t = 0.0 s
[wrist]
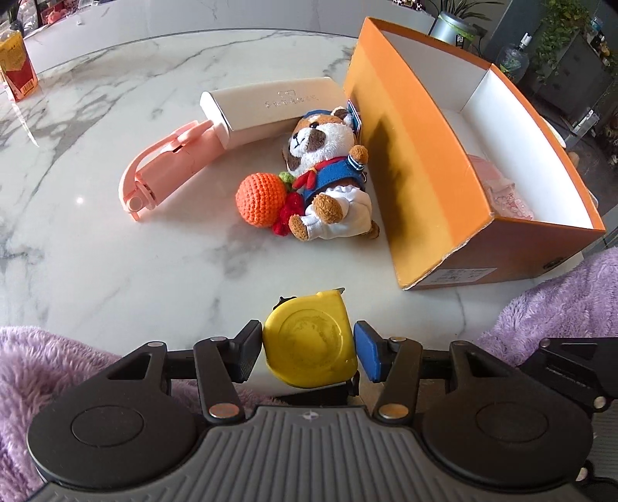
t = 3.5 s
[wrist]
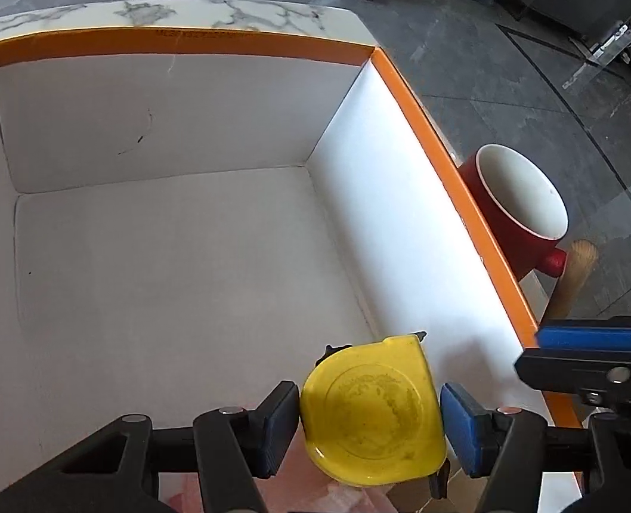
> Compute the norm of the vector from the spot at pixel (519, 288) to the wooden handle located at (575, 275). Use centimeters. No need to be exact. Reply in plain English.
About 12 cm.
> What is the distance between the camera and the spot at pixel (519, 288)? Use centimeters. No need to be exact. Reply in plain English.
18 cm from the camera.
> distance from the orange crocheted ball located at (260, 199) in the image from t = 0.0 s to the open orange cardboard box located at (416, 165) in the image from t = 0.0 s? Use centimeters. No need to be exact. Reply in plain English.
Straight line: 12 cm.
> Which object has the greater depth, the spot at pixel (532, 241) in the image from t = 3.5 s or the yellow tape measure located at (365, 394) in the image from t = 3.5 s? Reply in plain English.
The spot at pixel (532, 241) in the image from t = 3.5 s is more distant.
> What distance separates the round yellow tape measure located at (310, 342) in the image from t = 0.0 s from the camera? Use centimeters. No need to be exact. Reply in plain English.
Around 14 cm.
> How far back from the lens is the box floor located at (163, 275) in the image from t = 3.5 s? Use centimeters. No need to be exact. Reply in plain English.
It's 25 cm away.
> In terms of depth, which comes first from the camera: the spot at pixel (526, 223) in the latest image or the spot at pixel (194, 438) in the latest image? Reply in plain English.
The spot at pixel (194, 438) in the latest image, it seems.
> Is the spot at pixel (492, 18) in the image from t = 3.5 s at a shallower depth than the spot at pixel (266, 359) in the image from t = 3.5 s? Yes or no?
No
